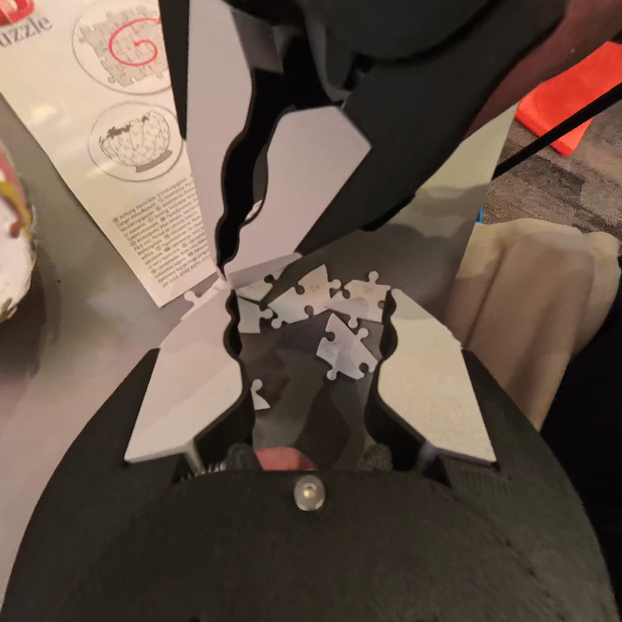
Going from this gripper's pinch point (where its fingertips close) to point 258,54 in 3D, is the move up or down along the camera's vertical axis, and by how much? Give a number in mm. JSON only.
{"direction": "up", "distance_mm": 59}

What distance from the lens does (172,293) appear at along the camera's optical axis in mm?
143

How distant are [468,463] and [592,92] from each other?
1485 millimetres

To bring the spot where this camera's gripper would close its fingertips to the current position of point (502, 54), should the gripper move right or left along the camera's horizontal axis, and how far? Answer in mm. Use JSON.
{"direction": "right", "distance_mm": 32}

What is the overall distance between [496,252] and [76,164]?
28.2cm

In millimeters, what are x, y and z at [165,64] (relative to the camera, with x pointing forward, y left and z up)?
(158, 89, 150)

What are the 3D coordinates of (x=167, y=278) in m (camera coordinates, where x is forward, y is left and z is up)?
(0.144, 0.080, 0.018)

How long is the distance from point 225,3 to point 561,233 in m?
0.251

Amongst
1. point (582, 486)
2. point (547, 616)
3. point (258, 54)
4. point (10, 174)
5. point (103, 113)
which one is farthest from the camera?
point (103, 113)

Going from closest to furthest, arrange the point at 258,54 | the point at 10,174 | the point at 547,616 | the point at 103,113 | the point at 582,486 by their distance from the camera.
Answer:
the point at 547,616 → the point at 258,54 → the point at 10,174 → the point at 582,486 → the point at 103,113

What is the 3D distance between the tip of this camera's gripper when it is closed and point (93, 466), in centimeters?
10.8

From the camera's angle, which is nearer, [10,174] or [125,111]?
[10,174]

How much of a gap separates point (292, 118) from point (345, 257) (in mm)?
96

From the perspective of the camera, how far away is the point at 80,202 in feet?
0.469

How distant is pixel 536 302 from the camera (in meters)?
0.180

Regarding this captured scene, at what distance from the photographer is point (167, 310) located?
0.466 ft

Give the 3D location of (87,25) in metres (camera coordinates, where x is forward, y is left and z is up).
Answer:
(0.155, 0.132, 0.169)

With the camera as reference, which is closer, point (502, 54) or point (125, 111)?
point (502, 54)

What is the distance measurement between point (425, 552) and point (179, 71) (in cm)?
13.3

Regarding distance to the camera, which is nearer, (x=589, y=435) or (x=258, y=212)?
(x=258, y=212)

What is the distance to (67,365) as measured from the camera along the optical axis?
5.21 inches

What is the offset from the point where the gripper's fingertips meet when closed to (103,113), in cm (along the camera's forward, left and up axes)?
(0.8, 12.0, 10.3)

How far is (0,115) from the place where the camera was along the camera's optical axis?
143mm

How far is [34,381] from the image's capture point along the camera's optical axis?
0.130 metres

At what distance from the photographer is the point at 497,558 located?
0.135ft

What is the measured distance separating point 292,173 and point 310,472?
0.251 feet

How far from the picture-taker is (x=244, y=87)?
2.83 inches
